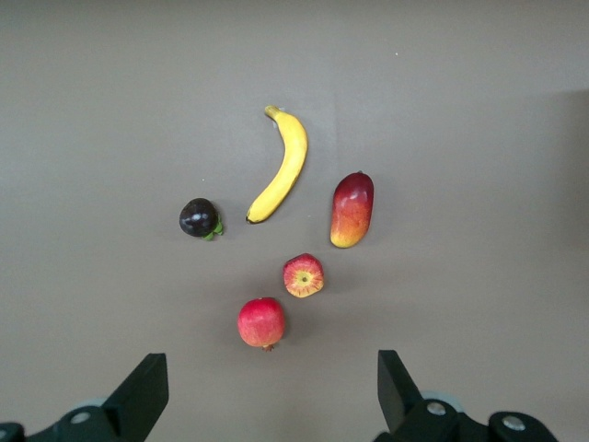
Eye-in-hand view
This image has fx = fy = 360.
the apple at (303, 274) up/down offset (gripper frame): Down: 1.9 inches.
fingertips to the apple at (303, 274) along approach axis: 15.2 inches.
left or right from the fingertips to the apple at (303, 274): Right.
